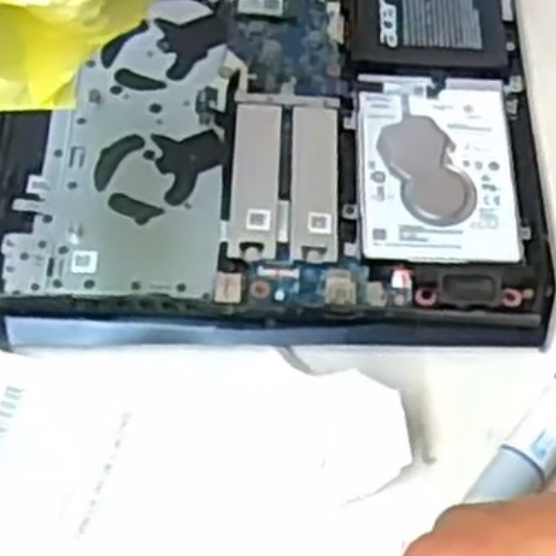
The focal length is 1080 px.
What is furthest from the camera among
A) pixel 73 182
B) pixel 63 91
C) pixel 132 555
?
pixel 73 182

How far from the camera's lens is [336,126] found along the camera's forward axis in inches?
19.47

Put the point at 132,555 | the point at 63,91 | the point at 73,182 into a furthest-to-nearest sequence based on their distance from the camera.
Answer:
the point at 73,182
the point at 132,555
the point at 63,91

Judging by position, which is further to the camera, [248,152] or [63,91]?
[248,152]

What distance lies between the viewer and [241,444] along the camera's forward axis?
446 millimetres

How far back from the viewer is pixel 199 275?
45.8cm

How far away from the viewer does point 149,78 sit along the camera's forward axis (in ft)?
1.672

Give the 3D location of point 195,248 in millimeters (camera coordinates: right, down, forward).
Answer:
(-35, -13, 464)

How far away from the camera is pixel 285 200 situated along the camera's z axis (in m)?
0.472

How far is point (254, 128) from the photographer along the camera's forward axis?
49.0 centimetres

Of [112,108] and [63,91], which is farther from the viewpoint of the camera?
[112,108]

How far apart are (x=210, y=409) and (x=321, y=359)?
0.052 metres

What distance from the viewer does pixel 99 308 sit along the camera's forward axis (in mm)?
448

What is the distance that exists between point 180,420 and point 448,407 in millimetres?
112

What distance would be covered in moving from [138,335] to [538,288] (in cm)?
17.1

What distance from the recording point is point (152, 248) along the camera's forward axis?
0.465 meters

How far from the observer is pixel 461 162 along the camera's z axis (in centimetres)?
48.4

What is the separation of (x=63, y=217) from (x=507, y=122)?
206mm

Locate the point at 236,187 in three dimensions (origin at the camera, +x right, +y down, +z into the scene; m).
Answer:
(-0.018, -0.040, 0.474)

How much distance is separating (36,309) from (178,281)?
0.059m

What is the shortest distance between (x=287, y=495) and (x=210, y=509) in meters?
0.031

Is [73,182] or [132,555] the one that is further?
[73,182]

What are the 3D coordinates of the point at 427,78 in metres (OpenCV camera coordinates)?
(0.071, -0.094, 0.504)
